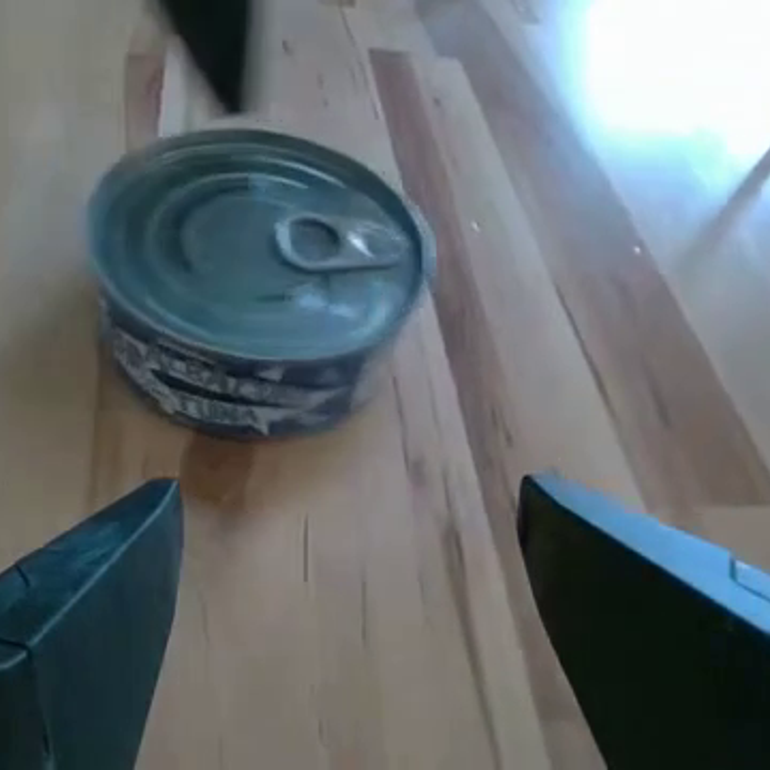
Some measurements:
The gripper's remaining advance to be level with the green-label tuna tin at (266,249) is 7.7 centimetres.
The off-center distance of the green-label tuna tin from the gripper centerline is 1.9 centimetres left.
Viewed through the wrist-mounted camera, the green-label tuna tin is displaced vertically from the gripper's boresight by 2.8 centimetres up.
